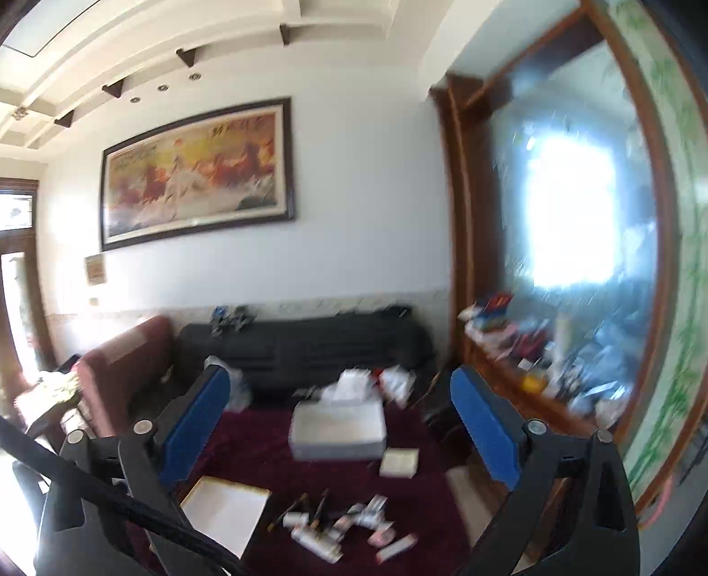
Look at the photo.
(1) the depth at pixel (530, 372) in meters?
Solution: About 0.97 m.
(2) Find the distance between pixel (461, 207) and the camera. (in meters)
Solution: About 1.83 m.
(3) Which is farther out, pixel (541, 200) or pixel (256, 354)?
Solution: Pixel (256, 354).
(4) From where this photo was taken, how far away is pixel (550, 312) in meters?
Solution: About 1.16 m.
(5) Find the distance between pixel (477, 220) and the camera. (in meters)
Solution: About 1.65 m.
